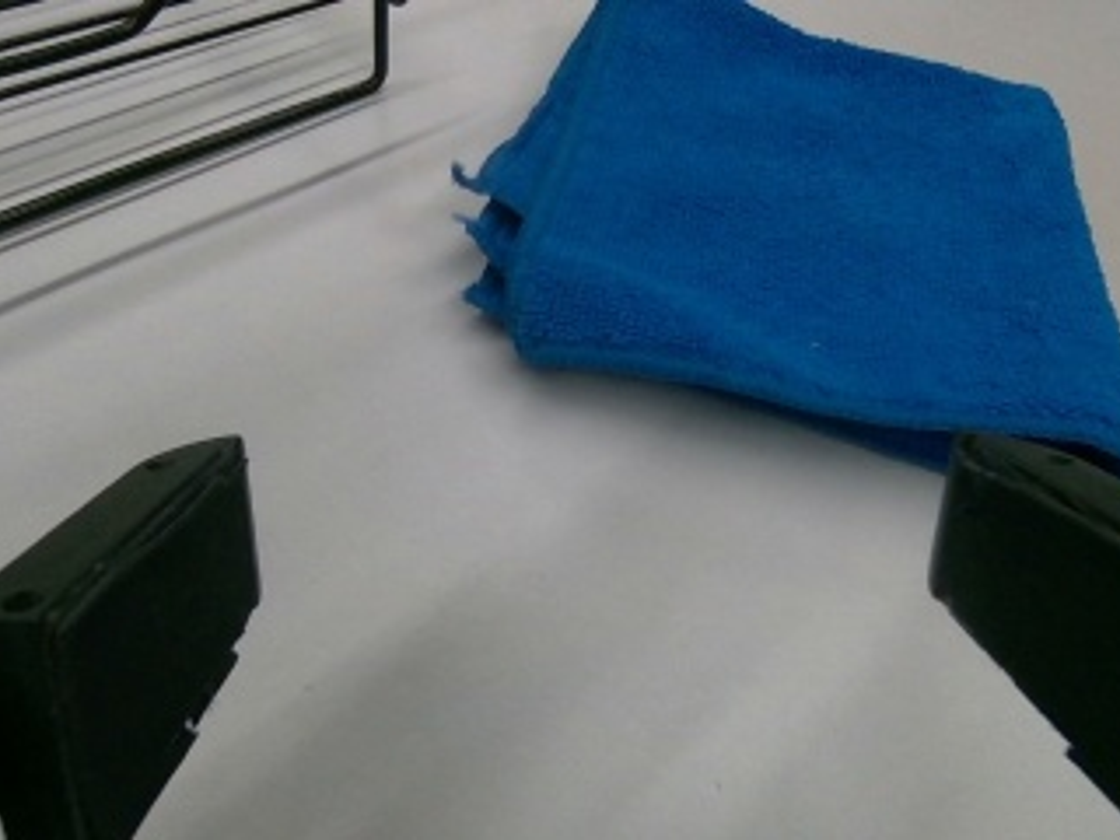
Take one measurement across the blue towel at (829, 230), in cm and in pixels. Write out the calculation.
True span ~ 15.7 cm
Edge pixels: (499, 147), (1106, 300)
Span in the image = sqrt((1106 - 499)**2 + (300 - 147)**2) = 626 px
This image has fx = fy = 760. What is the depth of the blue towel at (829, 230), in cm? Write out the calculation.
Distance = focal length * true span / span in the image = 760 * 15.7 / 626 = 19.1 cm
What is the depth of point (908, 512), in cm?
16.6
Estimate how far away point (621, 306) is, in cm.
16.7
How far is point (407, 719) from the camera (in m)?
0.13
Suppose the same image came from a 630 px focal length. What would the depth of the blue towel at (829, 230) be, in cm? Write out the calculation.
Distance = focal length * true span / span in the image = 630 * 15.7 / 626 = 15.8 cm
